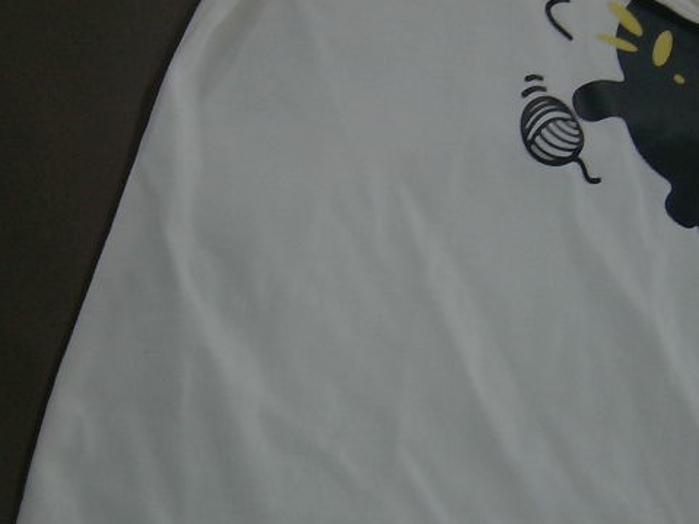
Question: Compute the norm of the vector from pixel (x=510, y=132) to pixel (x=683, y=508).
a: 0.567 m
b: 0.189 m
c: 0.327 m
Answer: b: 0.189 m

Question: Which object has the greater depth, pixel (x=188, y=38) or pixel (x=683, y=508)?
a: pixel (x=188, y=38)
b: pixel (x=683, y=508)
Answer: b: pixel (x=683, y=508)

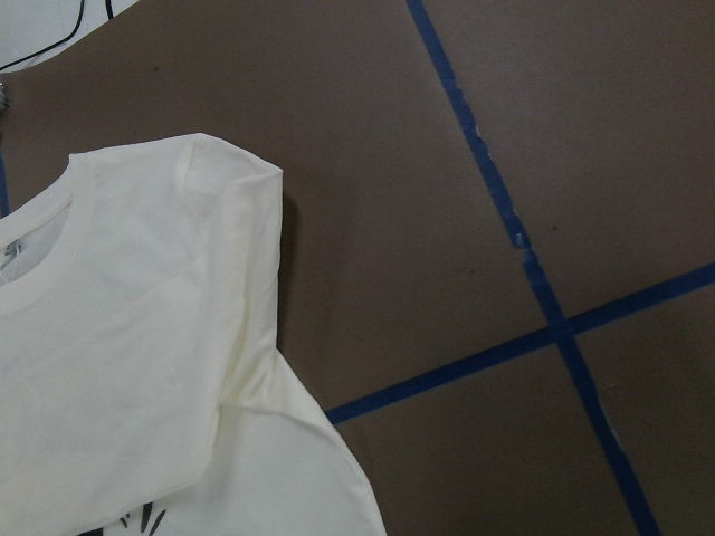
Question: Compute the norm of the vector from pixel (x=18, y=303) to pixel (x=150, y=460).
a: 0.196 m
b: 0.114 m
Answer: a: 0.196 m

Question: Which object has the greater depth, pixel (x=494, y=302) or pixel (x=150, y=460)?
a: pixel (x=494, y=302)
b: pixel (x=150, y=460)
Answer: b: pixel (x=150, y=460)

